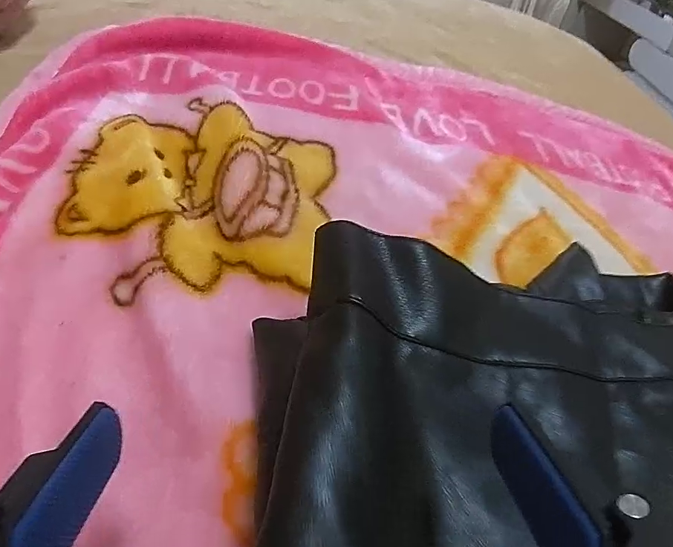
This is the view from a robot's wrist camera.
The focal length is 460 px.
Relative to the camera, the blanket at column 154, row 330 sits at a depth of 8.3 in.
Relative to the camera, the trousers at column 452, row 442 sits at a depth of 5.9 in.
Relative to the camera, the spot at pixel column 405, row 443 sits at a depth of 5.7 in.
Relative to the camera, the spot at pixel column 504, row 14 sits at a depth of 45.7 in.
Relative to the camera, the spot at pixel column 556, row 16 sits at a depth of 85.0 in.
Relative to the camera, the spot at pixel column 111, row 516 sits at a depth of 5.7 in.
